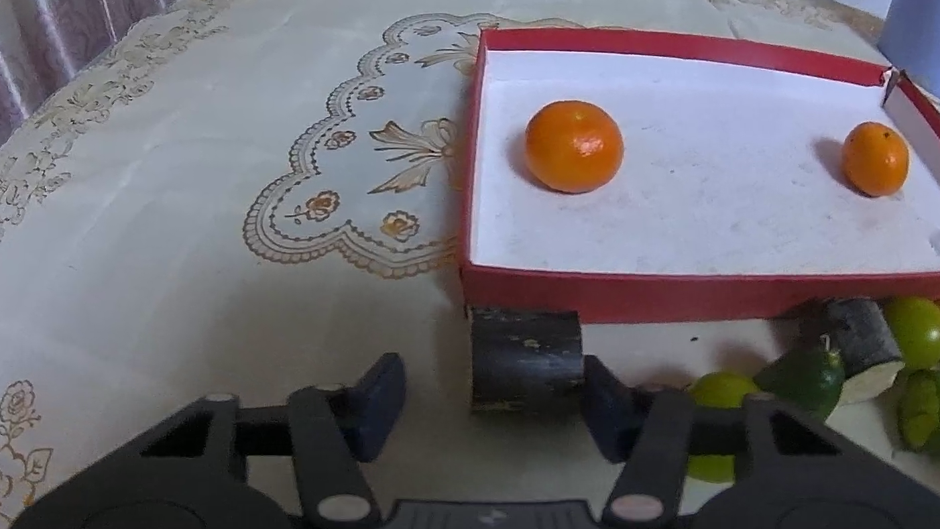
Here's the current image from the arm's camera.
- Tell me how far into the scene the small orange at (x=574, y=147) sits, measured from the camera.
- 206 mm
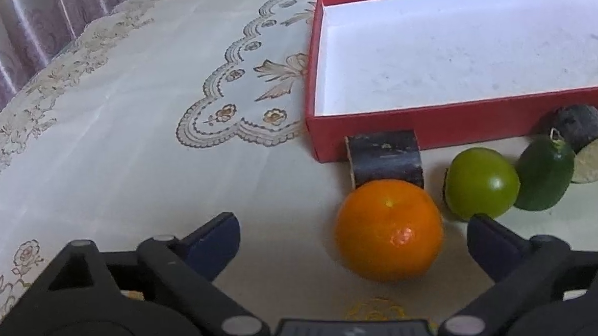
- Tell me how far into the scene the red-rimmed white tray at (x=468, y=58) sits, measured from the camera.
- 274 mm
